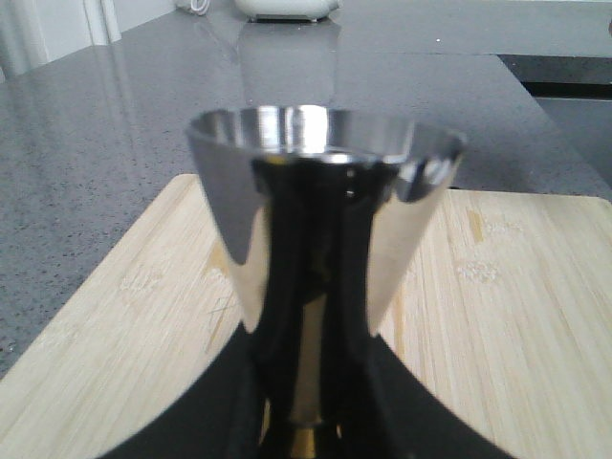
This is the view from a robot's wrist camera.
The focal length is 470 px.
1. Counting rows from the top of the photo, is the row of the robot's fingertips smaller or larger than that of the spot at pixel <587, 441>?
smaller
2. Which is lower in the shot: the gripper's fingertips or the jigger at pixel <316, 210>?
the gripper's fingertips
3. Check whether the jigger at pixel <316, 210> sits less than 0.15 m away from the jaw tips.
yes
